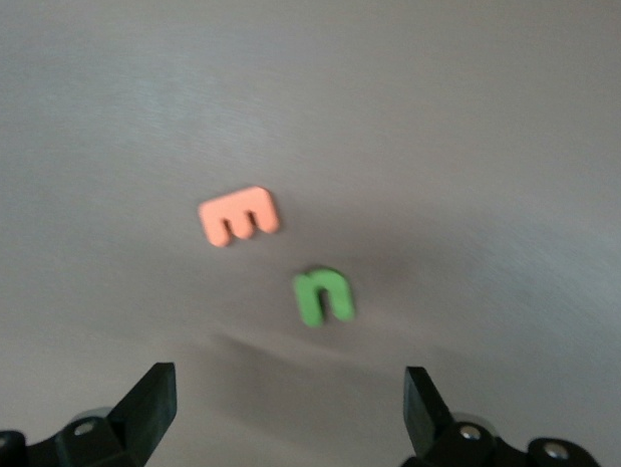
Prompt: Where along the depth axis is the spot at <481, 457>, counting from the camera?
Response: 94 millimetres

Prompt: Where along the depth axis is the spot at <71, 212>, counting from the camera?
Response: 183 millimetres

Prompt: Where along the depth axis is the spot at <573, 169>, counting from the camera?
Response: 175 millimetres

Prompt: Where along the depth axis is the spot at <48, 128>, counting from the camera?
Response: 179 millimetres

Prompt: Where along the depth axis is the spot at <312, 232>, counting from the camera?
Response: 181 millimetres

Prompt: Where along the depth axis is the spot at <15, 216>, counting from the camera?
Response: 184 millimetres

